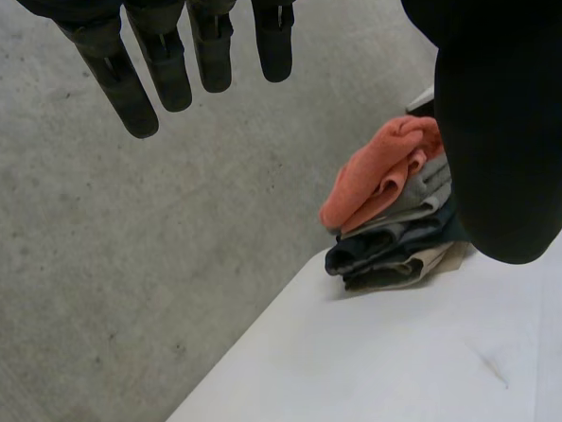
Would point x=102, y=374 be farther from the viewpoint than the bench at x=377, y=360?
yes
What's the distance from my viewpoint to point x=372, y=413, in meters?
about 0.373 m
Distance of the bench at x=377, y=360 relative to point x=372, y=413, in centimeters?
about 7.6 cm
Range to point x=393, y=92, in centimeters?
about 162.2 cm
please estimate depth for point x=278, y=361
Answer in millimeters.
about 573 mm
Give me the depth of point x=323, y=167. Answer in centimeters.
about 111.8 cm
